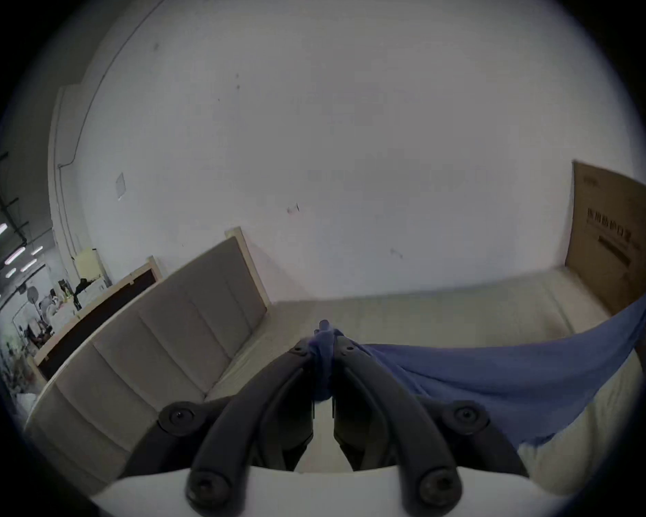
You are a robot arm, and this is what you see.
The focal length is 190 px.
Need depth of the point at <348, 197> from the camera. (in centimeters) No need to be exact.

61 cm

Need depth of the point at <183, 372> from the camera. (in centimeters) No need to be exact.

40 cm

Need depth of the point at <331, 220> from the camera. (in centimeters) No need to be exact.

66 cm

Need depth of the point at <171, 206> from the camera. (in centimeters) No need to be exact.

81 cm

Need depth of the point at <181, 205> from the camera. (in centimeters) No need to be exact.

79 cm

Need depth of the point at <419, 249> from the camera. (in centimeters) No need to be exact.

62 cm

